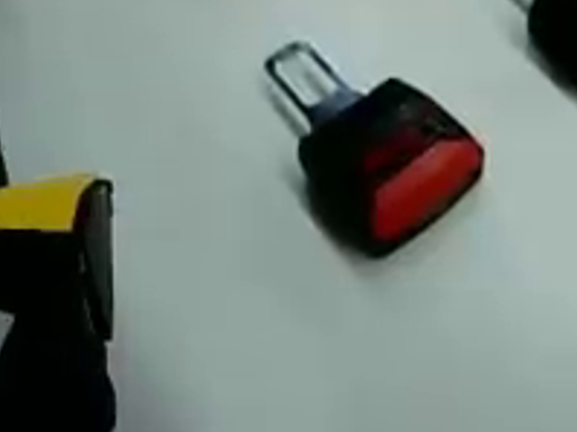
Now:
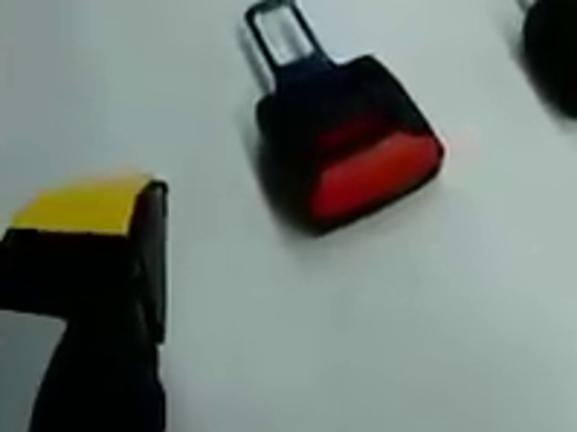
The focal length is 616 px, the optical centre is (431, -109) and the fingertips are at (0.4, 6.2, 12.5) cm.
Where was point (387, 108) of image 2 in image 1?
[420, 123]
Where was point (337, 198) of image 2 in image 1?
[393, 217]
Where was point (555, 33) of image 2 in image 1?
[558, 24]
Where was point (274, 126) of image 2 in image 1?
[316, 162]
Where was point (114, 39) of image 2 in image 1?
[142, 114]
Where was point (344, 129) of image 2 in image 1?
[385, 151]
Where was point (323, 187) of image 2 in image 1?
[378, 209]
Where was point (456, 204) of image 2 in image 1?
[502, 200]
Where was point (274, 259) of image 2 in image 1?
[343, 286]
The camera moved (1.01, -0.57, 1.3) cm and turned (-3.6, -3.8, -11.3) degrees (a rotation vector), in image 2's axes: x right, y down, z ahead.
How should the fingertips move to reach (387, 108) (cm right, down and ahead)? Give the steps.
In image 1: (420, 123)
Lens distortion: large, but it has little effect on this depth
Corrected for the turn = (420, 123) rotated by (3.6, 3.8, 11.3) degrees = (420, 77)
Shift in x = 420 - 387 = 33 px
Pixels from centre = 420 - 431 = -11 px
Depth = (focal length · move right - pixels from centre · move ahead) / shift = (616 · 1.01 - (-11) · 1.3) / 33 = (622.16 - (-14.3)) / 33 = 636.46 / 33 = 19.3 cm
Right of the camera ≈ -1.5 cm
Down from the camera ≈ 7.1 cm
From the fingertips = (right, down, depth) - fingertips = (-1.5, 7.1, 19.3) - (0.4, 6.2, 12.5) = (-1.9, 0.9, 6.8) cm
Between the fingers? no
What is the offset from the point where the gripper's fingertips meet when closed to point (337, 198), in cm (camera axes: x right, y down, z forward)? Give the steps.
In image 1: (393, 217)
Lens distortion: large, but it has little effect on this depth
Corrected for the turn = (393, 217) rotated by (3.6, 3.8, 11.3) degrees = (377, 159)
Shift in x = 377 - 337 = 40 px
Pixels from centre = 377 - 431 = -54 px
Depth = (focal length · move right - pixels from centre · move ahead) / shift = (616 · 1.01 - (-54) · 1.3) / 40 = (622.16 - (-70.2)) / 40 = 692.36 / 40 = 17.3 cm
Right of the camera ≈ -2.9 cm
Down from the camera ≈ 9.5 cm
From the fingertips = (right, down, depth) - fingertips = (-2.9, 9.5, 17.3) - (0.4, 6.2, 12.5) = (-3.3, 3.3, 4.8) cm
Between the fingers? no
